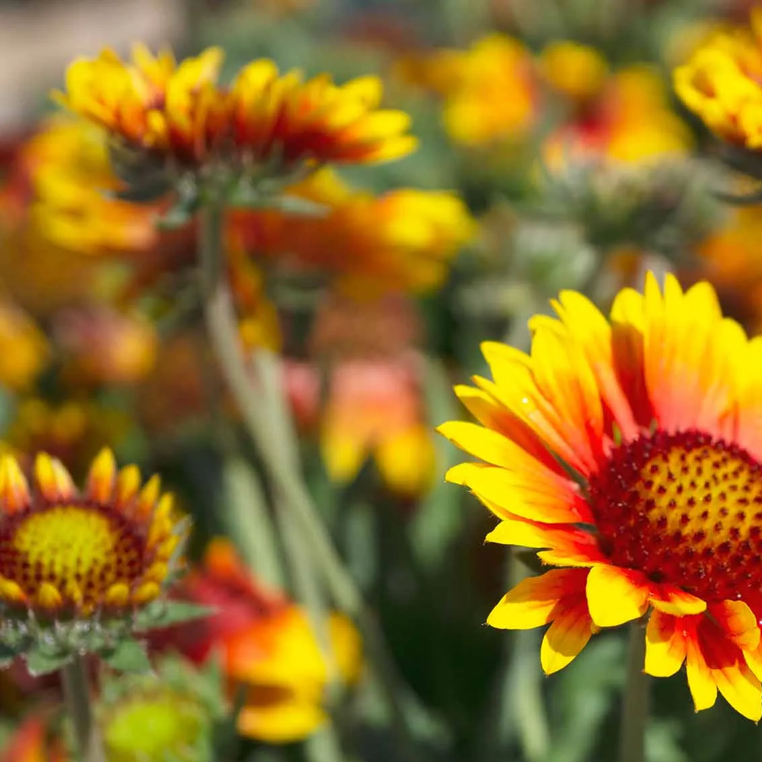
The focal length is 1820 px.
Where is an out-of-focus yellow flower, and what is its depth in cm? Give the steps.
Position in the image: (233, 112)
Opposite edges: (58, 94), (415, 139)
Apparent size = √((415 - 58)² + (139 - 94)²) = 360 px
Actual size ≈ 6.0 cm
Distance from the camera = focal length × actual size / apparent size = 1820 × 6.0 / 360 = 30.3 cm
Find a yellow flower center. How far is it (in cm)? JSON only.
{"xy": [693, 514], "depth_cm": 27.6}
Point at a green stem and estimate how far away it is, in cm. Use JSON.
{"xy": [311, 518], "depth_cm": 32.7}
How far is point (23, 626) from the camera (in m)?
0.27
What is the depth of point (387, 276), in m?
0.40
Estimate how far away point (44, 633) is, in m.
0.27
